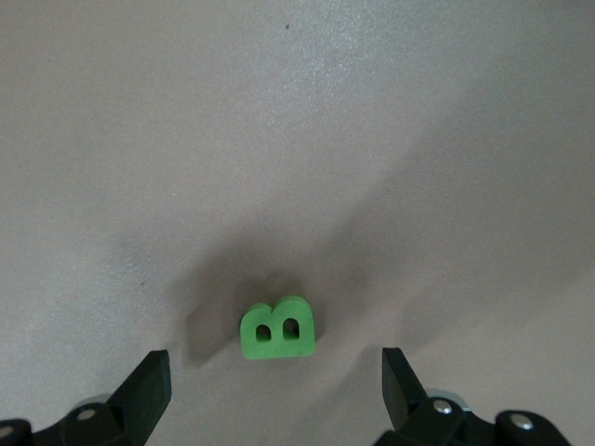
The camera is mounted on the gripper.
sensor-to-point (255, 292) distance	15.7 cm.
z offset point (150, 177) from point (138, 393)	2.9 cm.
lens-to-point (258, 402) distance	16.5 cm.
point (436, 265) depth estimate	15.8 cm.
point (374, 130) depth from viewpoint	14.9 cm.
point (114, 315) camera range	15.7 cm.
